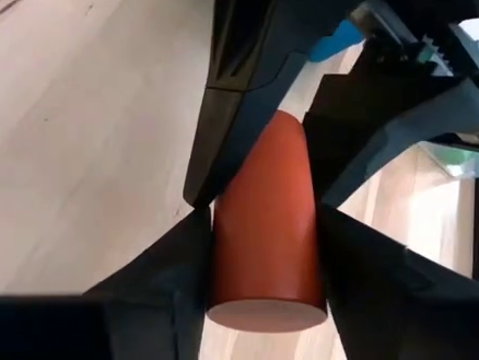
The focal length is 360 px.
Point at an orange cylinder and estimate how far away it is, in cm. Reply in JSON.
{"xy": [267, 299], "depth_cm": 7.7}
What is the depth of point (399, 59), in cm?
12.9
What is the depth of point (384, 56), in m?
0.13
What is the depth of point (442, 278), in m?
0.06
